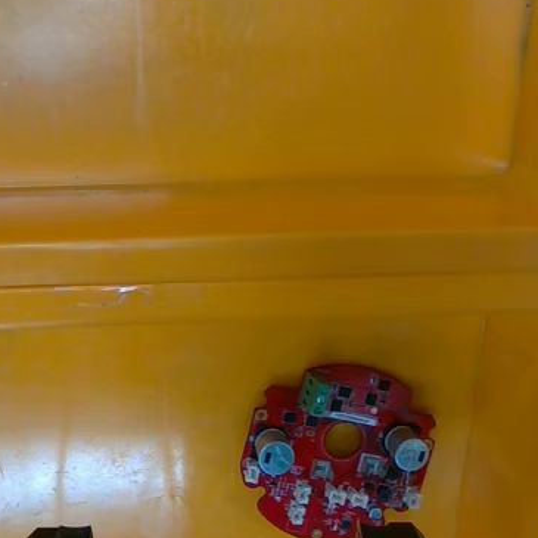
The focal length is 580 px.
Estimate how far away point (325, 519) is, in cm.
28.1
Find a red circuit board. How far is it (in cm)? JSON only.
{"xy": [310, 493], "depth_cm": 27.7}
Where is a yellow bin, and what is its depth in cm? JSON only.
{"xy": [133, 134], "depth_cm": 23.4}
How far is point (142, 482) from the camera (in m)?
0.29
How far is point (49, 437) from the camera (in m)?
0.28
